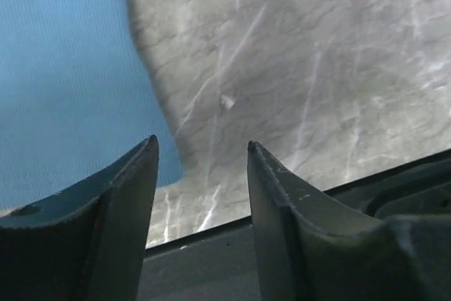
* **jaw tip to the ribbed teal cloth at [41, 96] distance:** 8.5 centimetres
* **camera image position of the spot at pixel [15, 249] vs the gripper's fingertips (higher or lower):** lower
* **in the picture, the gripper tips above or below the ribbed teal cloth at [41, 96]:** below
